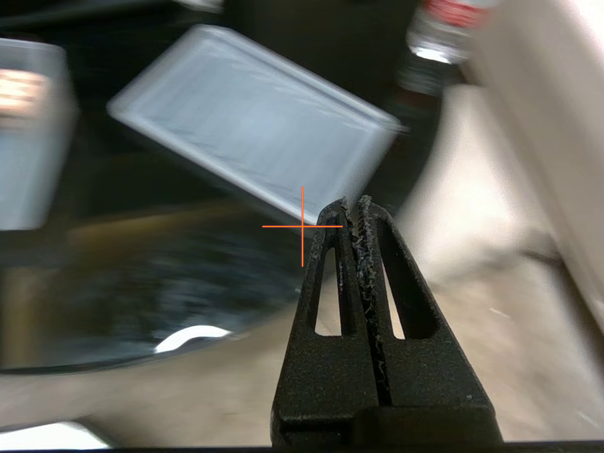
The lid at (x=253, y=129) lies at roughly 49.1 centimetres from the camera.
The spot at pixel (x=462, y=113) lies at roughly 93.1 centimetres from the camera.
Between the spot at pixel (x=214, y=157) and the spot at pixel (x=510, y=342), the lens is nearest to the spot at pixel (x=214, y=157).
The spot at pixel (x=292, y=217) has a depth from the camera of 44.6 centimetres.
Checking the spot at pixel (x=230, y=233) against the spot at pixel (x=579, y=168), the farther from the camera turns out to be the spot at pixel (x=579, y=168).
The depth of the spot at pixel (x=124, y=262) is 40.4 centimetres.
